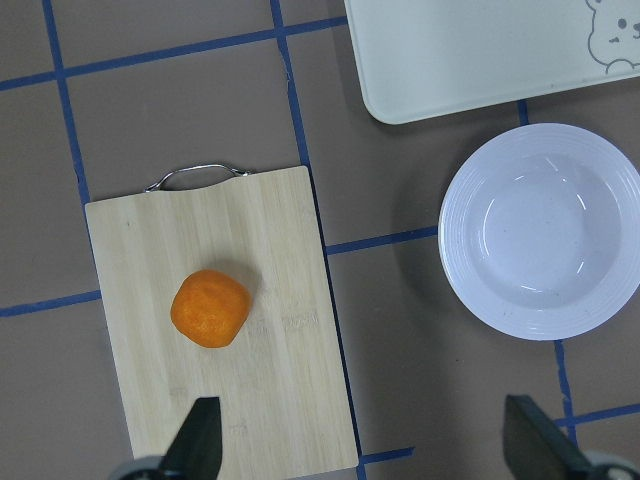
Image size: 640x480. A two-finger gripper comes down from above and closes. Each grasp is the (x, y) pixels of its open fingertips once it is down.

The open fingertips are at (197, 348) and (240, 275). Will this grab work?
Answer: Yes

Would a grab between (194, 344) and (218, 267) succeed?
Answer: Yes

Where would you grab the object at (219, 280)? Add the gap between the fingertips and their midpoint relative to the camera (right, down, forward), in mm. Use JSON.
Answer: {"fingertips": [[181, 273], [242, 340]], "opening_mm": 90, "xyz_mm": [-110, 65, 461]}

